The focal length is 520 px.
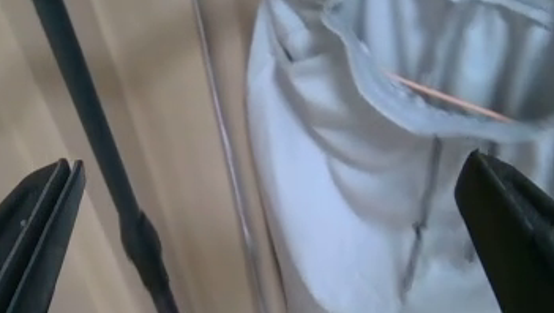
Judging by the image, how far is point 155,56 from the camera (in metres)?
0.693

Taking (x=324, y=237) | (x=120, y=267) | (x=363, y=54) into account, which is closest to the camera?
(x=363, y=54)

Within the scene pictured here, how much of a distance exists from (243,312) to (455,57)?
0.776 meters

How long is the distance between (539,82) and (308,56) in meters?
0.218

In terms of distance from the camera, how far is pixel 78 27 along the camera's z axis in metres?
0.638

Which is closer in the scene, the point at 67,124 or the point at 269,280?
the point at 67,124

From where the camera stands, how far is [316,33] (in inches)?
21.13

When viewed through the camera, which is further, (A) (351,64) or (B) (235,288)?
(B) (235,288)

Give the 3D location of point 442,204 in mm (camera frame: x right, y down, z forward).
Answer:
(164, 50, 532)

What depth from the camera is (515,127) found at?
1.381ft

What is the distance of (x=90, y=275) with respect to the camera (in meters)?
0.904

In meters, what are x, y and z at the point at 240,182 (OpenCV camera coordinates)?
(-0.064, 0.045, 0.859)

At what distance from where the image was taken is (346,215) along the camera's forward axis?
2.054ft

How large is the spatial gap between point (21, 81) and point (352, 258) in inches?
19.17

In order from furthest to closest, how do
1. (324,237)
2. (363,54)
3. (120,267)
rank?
(120,267) → (324,237) → (363,54)

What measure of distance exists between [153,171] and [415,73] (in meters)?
0.461

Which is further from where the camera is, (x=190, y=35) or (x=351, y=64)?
(x=190, y=35)

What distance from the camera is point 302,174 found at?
2.098ft

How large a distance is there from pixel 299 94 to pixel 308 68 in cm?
3.3

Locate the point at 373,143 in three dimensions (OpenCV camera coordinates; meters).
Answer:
(0.098, -0.012, 0.550)

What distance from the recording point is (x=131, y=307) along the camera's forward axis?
38.26 inches

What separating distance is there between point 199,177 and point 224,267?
23.3 centimetres

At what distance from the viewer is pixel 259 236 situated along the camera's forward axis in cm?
93.5
